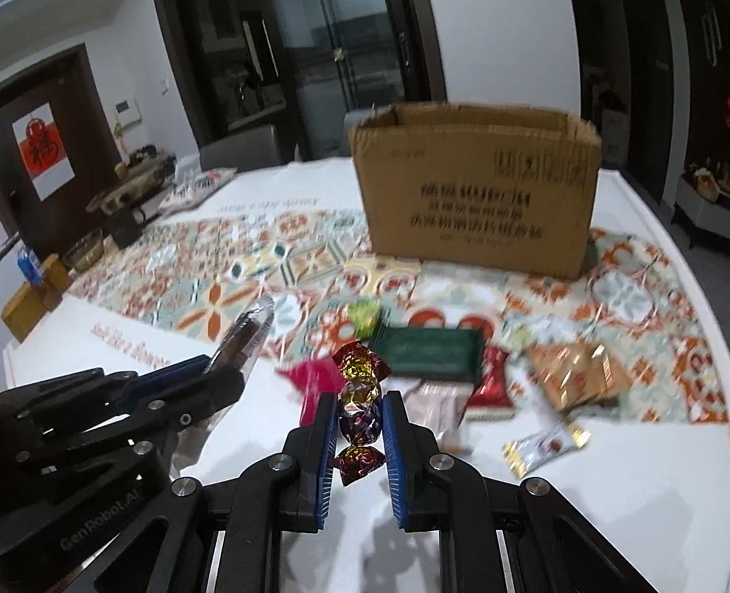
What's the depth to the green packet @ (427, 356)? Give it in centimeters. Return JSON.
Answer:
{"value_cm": 23}
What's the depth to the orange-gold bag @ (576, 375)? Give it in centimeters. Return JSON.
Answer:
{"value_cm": 17}
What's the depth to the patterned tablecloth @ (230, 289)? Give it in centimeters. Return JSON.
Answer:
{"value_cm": 39}
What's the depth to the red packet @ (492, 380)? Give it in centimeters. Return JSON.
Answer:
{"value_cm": 20}
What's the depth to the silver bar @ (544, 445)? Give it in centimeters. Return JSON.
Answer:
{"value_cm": 17}
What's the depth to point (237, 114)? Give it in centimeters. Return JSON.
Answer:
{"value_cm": 256}
